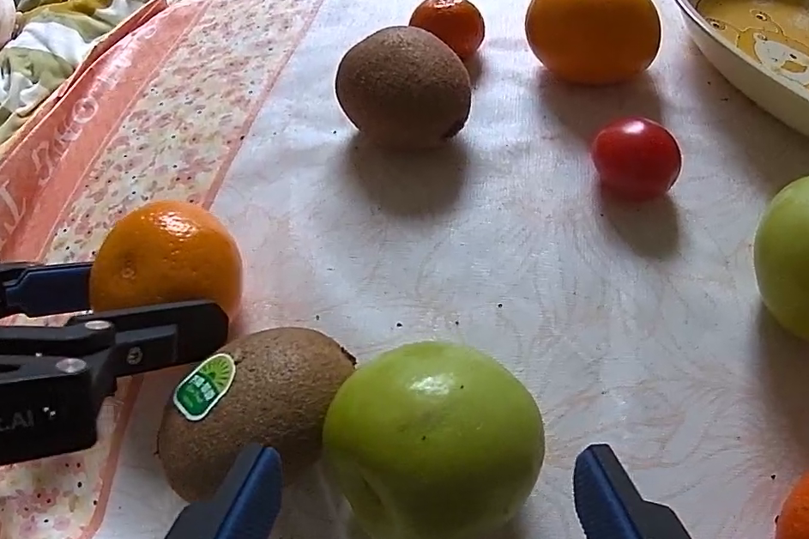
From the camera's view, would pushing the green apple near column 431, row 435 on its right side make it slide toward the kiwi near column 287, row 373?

Yes

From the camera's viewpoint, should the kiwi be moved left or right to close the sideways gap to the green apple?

Right

